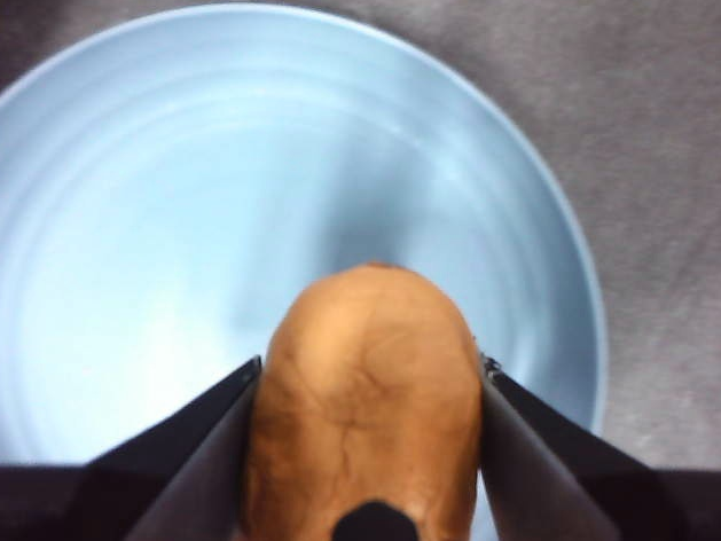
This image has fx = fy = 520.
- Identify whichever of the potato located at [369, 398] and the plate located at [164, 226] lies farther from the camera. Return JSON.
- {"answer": "plate"}
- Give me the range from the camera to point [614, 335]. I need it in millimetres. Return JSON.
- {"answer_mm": 170}
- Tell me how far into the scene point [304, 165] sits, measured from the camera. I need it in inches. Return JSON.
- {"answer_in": 6.2}
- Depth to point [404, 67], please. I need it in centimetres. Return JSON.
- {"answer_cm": 14.2}
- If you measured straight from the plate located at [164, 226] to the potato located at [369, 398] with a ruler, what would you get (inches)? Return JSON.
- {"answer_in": 3.9}
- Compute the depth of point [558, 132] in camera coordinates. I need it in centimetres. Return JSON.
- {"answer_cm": 16.5}
